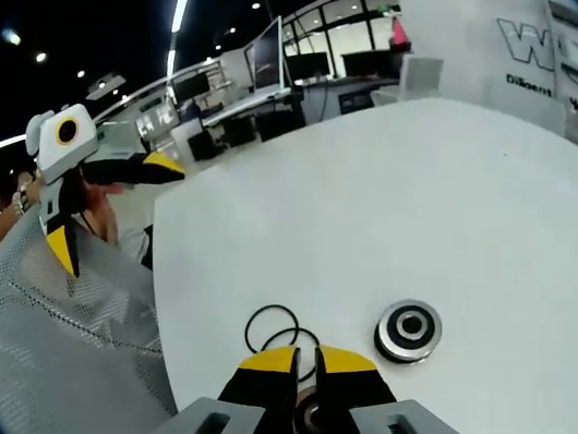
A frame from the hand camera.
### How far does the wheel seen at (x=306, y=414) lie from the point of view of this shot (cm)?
8.7 cm

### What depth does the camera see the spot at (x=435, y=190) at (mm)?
246 mm

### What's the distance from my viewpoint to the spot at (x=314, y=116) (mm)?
2003 mm

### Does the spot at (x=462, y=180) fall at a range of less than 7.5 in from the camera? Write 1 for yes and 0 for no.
0

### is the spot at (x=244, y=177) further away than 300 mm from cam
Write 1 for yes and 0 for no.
1

